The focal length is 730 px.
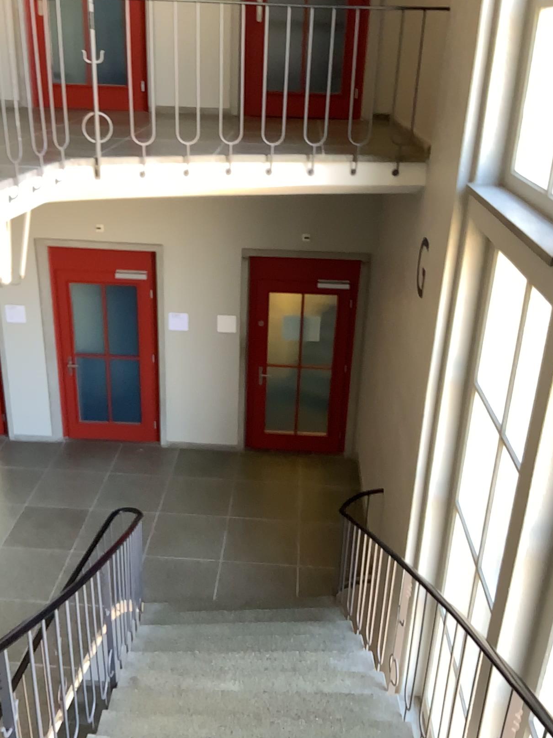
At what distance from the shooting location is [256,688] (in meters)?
4.24

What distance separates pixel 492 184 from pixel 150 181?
212cm

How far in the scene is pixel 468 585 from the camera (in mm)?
4274

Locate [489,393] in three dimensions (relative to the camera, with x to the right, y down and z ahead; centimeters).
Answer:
(117, 13, 409)

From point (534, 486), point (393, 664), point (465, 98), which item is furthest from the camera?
point (393, 664)

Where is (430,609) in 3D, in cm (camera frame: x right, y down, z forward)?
(76, 119, 370)

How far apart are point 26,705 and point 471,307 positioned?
3.12 metres

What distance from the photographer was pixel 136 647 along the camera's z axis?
4.67 meters

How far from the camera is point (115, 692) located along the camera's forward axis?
4.08 m

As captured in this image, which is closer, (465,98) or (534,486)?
(534,486)

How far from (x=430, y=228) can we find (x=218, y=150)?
1.52 m

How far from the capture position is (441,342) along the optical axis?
469cm

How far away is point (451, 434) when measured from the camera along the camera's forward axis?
15.4 feet

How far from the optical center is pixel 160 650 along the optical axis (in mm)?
4667

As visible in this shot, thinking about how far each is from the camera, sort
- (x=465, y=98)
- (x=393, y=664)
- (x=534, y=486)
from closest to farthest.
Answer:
(x=534, y=486)
(x=465, y=98)
(x=393, y=664)

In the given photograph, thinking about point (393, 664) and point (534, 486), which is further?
point (393, 664)

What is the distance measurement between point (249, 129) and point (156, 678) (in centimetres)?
346

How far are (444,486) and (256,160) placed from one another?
246cm

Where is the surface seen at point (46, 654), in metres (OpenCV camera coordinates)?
(-0.90, 1.11, 2.87)

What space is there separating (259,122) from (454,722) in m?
3.61

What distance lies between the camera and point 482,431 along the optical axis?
4.24 meters

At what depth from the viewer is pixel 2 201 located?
379 centimetres
